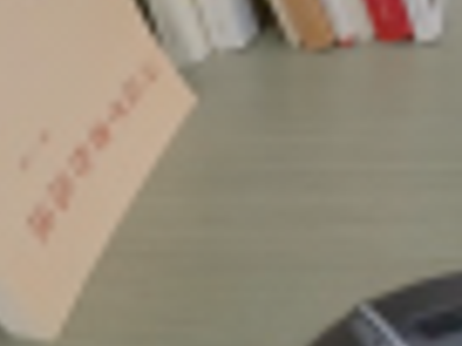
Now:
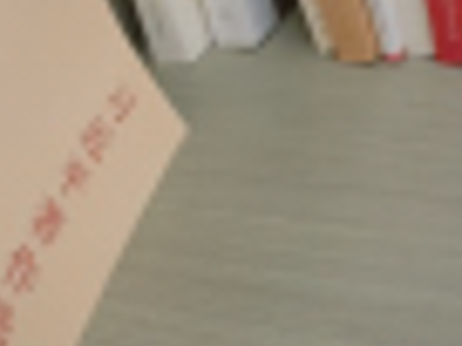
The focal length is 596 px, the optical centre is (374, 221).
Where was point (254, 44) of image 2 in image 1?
[243, 46]
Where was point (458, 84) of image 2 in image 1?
[397, 57]
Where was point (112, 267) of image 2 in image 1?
[143, 180]
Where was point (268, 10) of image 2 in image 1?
[251, 20]
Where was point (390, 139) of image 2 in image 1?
[343, 87]
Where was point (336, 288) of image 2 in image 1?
[304, 168]
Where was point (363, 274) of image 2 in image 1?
[324, 159]
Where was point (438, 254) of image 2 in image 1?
[377, 143]
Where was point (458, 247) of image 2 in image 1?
[392, 138]
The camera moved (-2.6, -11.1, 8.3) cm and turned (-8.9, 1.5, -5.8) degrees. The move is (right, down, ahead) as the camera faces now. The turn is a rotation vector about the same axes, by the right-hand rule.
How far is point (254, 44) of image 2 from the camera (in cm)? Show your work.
In image 1: (243, 46)
Lens distortion: too large to triangulate
Estimated depth ≈ 33.4 cm
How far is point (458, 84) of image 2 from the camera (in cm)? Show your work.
In image 1: (397, 57)
Lens distortion: too large to triangulate
Estimated depth ≈ 31.5 cm
